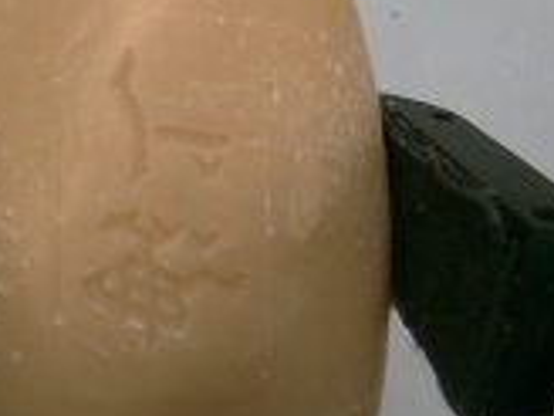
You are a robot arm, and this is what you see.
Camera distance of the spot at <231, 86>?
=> 3.2 in
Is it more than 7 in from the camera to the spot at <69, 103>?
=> no
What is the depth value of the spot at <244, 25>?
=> 3.3 in
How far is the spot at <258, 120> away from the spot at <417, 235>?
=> 1.0 in
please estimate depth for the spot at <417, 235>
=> 3.8 in
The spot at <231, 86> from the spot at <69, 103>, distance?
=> 0.7 in
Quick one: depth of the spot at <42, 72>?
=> 3.1 in
